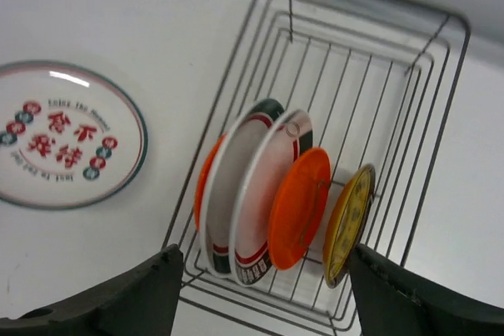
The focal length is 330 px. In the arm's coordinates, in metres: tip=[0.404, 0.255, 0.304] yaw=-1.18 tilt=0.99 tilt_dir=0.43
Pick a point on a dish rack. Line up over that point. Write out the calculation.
Dish rack: pixel (356, 97)
Going straight down, the gripper lands at: (278, 249)
Gap right in the image ≈ 0.114 m
Gap up in the image ≈ 0.215 m
Image right, in the arm's axes = (cos(yaw), sin(yaw)) = (cos(-1.18), sin(-1.18)) = (0.381, -0.925)
Image up, in the arm's axes = (-sin(yaw), cos(yaw)) = (0.925, 0.381)
Move = gap right × image right + gap up × image up = 0.114 × (0.381, -0.925) + 0.215 × (0.925, 0.381) = (0.242, -0.024) m
New position = tip + move = (0.404, 0.255) + (0.242, -0.024) = (0.646, 0.231) m
Distance to move = √(0.242² + (-0.024)²) = 0.243 m
Already lined up (within 0.02 m)? 0.243 ≥ 0.02, so no
